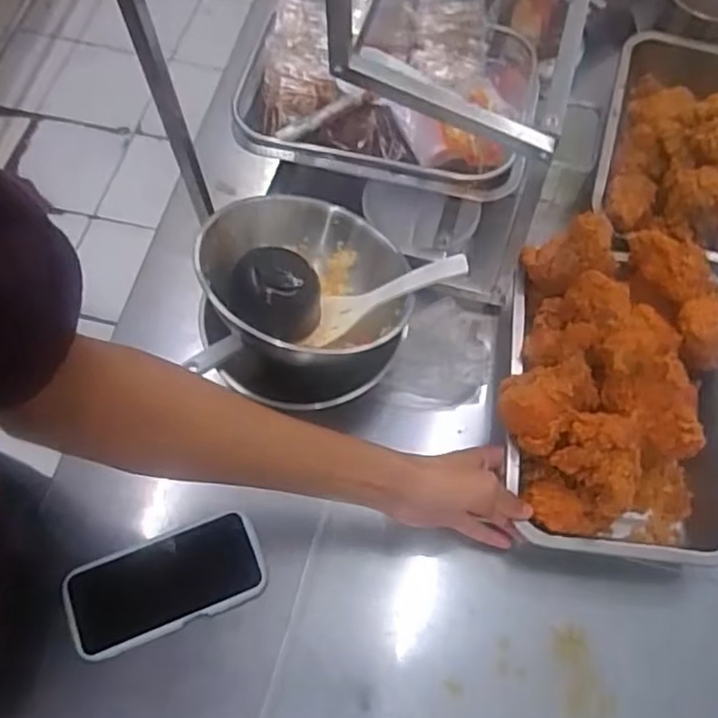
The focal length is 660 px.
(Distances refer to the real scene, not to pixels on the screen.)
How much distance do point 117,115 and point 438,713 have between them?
1.882 m

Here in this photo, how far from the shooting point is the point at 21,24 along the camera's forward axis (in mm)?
2021

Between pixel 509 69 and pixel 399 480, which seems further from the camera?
pixel 509 69

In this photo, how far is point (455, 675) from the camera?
56.2cm

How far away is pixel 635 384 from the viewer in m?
0.553

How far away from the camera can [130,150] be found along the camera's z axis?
186.4 cm

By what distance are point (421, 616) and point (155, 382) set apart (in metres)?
0.328

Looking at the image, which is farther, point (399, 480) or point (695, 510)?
point (695, 510)

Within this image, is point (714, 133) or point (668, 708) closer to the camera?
point (668, 708)

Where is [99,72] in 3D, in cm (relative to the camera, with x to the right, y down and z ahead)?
(-73.6, -80.7, 198.4)

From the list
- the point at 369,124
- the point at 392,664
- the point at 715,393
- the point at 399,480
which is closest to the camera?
the point at 399,480

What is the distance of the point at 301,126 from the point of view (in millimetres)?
707

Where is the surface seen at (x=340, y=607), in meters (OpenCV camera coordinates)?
(-0.017, 0.229, 0.594)

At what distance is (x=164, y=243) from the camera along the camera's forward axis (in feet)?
2.447

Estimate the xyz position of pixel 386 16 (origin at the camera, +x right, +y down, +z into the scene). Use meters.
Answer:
(0.030, -0.359, 0.734)

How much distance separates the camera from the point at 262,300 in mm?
601

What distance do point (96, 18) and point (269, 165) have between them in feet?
4.981

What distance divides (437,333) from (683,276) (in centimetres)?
23.6

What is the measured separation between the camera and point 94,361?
0.418 m

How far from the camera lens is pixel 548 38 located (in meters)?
0.872

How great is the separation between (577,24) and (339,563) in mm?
522

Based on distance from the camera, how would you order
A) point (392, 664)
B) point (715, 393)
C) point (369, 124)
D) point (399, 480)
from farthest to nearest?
1. point (369, 124)
2. point (715, 393)
3. point (392, 664)
4. point (399, 480)

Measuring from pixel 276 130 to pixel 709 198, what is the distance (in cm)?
43.6
